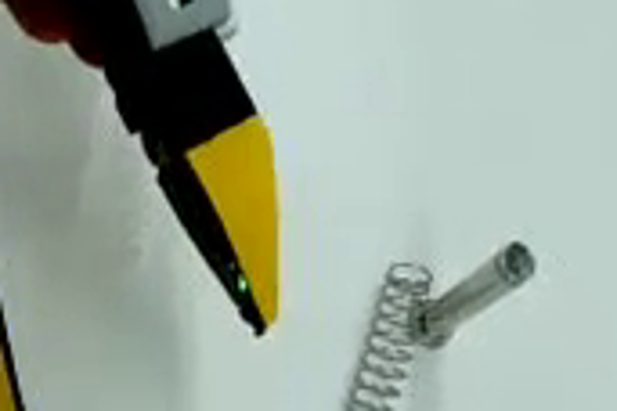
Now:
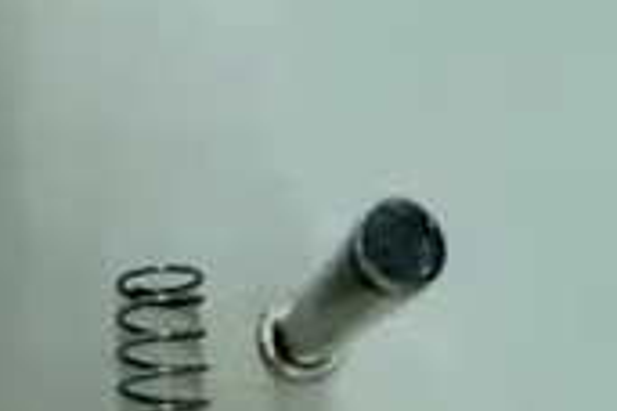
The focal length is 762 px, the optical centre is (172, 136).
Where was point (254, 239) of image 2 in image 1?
[404, 273]
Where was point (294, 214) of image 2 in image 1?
[426, 264]
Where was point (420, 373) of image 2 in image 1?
[479, 366]
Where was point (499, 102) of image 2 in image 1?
[545, 228]
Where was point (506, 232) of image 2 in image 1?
[536, 301]
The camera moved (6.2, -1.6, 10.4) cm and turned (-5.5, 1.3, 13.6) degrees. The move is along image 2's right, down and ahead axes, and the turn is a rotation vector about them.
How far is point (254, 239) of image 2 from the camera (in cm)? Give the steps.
Same point in image 1: (404, 273)
Lens distortion: too large to triangulate
Depth: about 14.3 cm
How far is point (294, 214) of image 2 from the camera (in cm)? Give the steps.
Same point in image 1: (426, 264)
Lens distortion: too large to triangulate
Depth: about 14.5 cm
